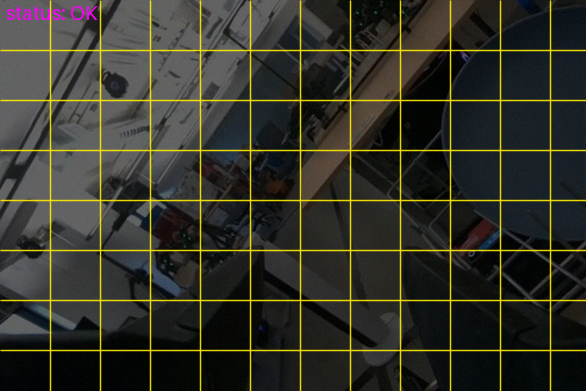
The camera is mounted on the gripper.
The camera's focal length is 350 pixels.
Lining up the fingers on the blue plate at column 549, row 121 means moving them 8 inches to the right and 1 inch up.
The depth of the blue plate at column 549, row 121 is 12 inches.
